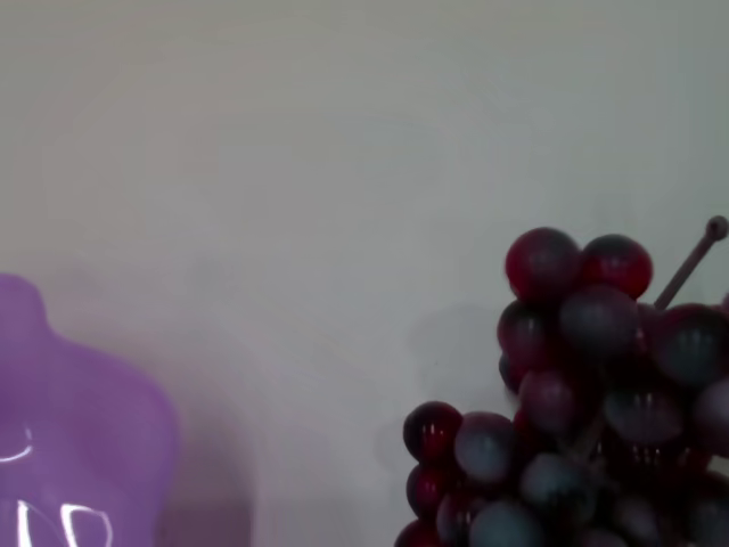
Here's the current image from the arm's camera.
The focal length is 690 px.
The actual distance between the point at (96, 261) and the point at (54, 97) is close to 105 millimeters.
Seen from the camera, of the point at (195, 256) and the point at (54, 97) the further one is the point at (54, 97).
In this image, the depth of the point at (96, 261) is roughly 286 millimeters.
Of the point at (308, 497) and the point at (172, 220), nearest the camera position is the point at (308, 497).
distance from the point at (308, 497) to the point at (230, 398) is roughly 46 millimeters
